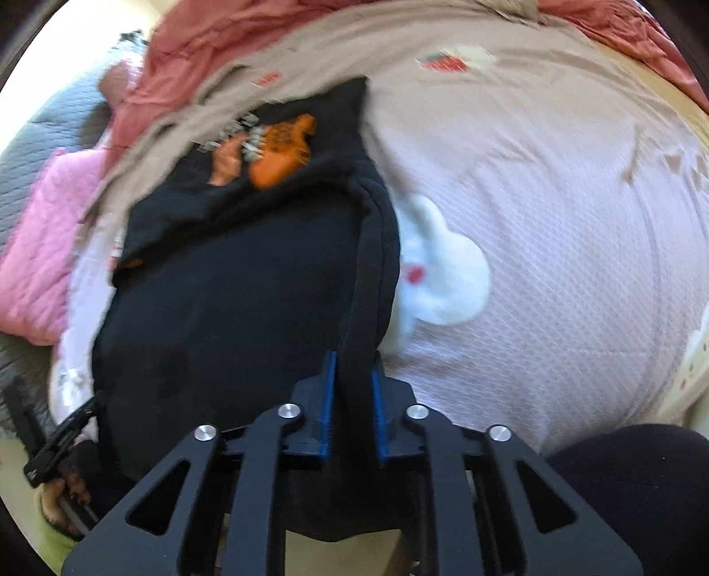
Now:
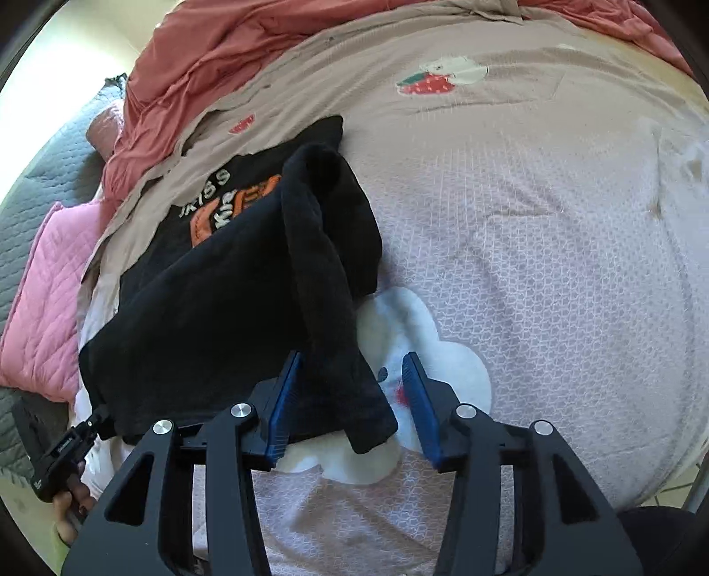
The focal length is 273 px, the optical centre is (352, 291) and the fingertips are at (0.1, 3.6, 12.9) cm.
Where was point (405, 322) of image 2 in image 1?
[418, 219]
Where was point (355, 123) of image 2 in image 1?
[379, 85]
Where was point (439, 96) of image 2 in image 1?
[454, 73]
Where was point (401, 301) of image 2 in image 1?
[415, 204]
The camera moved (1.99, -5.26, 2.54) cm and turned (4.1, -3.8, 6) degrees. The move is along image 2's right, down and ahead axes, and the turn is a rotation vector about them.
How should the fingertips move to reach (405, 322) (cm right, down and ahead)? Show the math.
In image 1: (418, 219)
Lens distortion: small
Without the rotation = (418, 219) rotated by (-4.1, 3.8, -6) degrees = (429, 231)
Shift in y = 231 − 322 = -91 px
Pixels from centre = 231 − 291 = -60 px
Depth = (focal length × move down − pixels from centre × move ahead) / shift = (273 × (-5.26) − (-60) × 2.54) / (-91) = (-1435.98 − (-152.4)) / (-91) = -1283.58 / (-91) = 14.1 cm
Right of the camera = (x − centre x) × depth / focal length = (405 − 352) × 14.1 / 273 = 2.7 cm
Down from the camera = (y − centre y) × depth / focal length = (322 − 291) × 14.1 / 273 = 1.6 cm
From the fingertips = (right, down, depth) − fingertips = (2.7, 1.6, 14.1) − (0.1, 3.6, 12.9) = (2.6, -2.0, 1.2) cm
Between the fingers? no
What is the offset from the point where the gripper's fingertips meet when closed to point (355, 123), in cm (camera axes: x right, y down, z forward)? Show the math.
In image 1: (379, 85)
Lens distortion: large, but it mostly cancels out here
Without the rotation = (379, 85) rotated by (-4.1, 3.8, -6) degrees = (376, 111)
Shift in x = 376 − 355 = 21 px
Pixels from centre = 376 − 352 = 24 px
Depth = (focal length × move right − pixels from centre × move ahead) / shift = (273 × 1.99 − 24 × 2.54) / 21 = (543.27 − 60.96) / 21 = 482.31 / 21 = 23.0 cm
Right of the camera ≈ 0.3 cm
Down from the camera ≈ -16.5 cm
From the fingertips = (right, down, depth) − fingertips = (0.3, -16.5, 23.0) − (0.1, 3.6, 12.9) = (0.2, -20.1, 10.1) cm
Between the fingers? no
